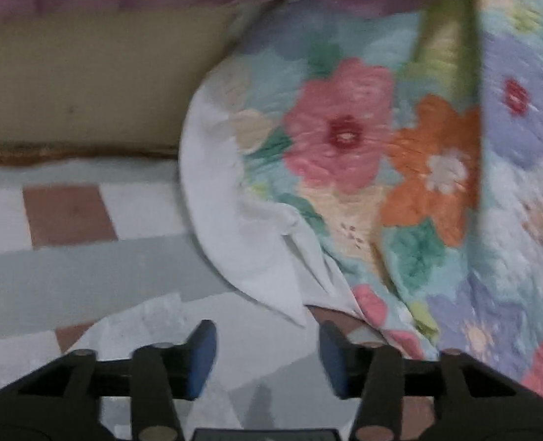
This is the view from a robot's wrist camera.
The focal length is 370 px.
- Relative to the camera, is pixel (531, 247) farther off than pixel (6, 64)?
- yes
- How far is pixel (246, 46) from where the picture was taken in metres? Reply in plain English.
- It's 0.298 metres away.
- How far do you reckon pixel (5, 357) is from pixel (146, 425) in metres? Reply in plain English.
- I get 0.149 metres.
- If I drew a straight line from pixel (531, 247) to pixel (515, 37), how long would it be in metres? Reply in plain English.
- Just about 0.233 metres.
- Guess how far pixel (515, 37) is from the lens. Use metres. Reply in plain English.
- It's roughly 0.306 metres from the lens.
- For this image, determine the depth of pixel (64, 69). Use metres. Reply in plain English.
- Pixel (64, 69) sits about 0.238 metres away.
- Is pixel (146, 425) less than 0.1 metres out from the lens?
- yes
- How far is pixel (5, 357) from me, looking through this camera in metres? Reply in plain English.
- 0.148 metres from the camera.
